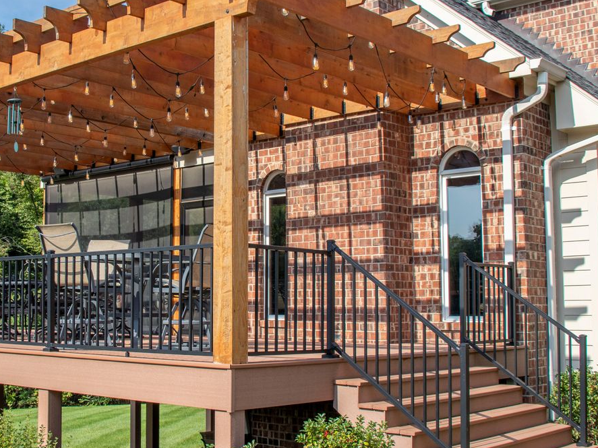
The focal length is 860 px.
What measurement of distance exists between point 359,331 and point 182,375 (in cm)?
348

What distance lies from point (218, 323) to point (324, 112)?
4487mm

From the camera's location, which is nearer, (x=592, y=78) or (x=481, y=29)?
(x=481, y=29)

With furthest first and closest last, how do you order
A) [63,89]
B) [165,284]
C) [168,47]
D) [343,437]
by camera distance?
[165,284]
[63,89]
[168,47]
[343,437]

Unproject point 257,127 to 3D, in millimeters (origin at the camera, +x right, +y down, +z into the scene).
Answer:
(-500, -1150, 10209)

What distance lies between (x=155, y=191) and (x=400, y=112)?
183 inches

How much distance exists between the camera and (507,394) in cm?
799

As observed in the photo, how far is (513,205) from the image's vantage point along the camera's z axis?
8.89 meters

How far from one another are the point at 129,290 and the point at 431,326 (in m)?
4.93

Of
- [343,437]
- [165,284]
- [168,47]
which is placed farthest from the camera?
[165,284]

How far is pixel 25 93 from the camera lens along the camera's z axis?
353 inches

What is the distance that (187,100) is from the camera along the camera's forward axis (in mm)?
9563

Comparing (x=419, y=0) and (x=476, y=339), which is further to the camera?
(x=419, y=0)

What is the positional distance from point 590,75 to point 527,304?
514cm

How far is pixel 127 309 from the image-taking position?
8.91 metres

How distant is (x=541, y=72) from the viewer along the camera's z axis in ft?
29.0

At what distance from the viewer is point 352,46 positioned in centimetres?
780

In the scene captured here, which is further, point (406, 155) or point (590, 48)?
point (590, 48)

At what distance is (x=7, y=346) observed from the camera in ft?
27.5

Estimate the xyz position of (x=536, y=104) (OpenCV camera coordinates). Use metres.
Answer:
(2.44, -1.24, 9.08)

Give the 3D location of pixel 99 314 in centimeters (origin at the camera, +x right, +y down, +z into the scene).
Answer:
(-176, 80, 749)

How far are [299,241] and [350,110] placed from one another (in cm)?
160

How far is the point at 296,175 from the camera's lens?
10.1m
